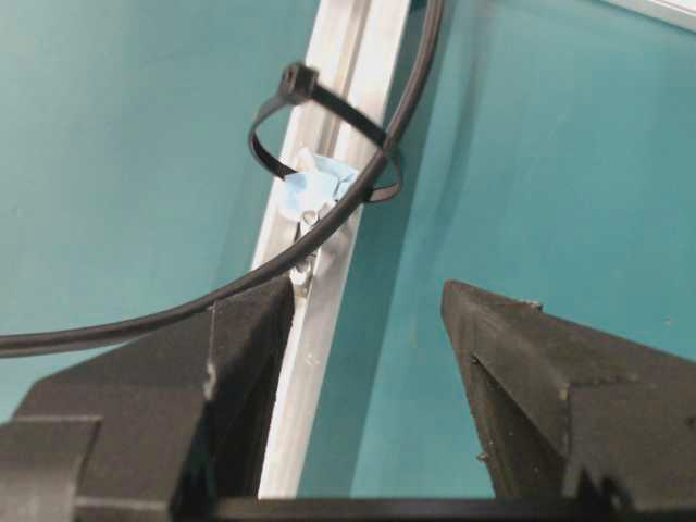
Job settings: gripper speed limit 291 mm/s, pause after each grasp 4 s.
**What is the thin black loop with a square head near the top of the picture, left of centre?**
It is a black cable tie.

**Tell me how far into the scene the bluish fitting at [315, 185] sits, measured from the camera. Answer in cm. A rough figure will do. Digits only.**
21

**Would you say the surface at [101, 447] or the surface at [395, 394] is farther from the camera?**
surface at [395, 394]

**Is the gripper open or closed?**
It is open

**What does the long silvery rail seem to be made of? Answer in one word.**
Metal

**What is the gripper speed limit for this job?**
291 mm/s

